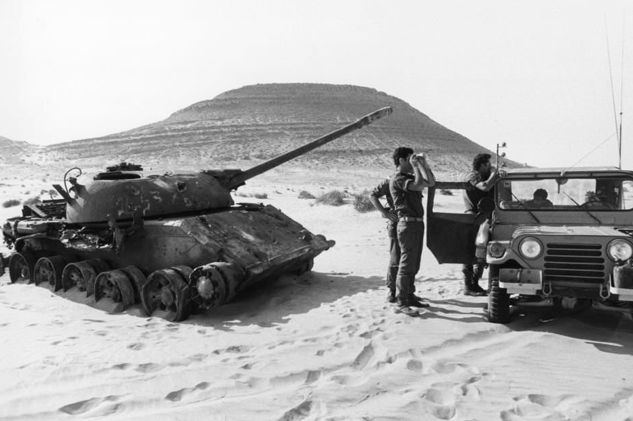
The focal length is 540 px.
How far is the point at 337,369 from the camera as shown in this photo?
4.92m

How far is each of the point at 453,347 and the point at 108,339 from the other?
3718 millimetres

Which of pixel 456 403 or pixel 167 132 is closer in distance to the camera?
pixel 456 403

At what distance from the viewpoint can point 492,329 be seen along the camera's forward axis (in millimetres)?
5803

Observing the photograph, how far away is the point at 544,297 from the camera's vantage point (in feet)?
18.3

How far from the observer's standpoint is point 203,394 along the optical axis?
4514mm

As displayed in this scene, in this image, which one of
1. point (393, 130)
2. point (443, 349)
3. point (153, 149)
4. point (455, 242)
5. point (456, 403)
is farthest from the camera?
point (393, 130)

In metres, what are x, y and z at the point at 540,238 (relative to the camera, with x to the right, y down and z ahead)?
(2.29, 0.28, 5.47)

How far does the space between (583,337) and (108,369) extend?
4.68 m

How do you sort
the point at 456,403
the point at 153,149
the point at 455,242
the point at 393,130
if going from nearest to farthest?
1. the point at 456,403
2. the point at 455,242
3. the point at 153,149
4. the point at 393,130

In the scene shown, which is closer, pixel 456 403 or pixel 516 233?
pixel 456 403

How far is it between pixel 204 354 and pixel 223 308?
5.89 ft

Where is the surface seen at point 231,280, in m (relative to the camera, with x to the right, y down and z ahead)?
(-1.03, 0.85, 6.64)

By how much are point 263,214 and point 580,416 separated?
5906mm

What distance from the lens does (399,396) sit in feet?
14.1

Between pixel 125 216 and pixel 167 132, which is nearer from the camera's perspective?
pixel 125 216

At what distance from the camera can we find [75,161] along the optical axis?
4554 cm

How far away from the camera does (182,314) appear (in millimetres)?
6728

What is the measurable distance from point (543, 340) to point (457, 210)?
12543 millimetres

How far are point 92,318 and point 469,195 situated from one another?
17.0 ft

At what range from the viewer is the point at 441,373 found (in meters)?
4.74

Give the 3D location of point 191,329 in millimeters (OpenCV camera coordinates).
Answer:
(-1473, 1402, 6401)

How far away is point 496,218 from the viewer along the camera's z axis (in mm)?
6453
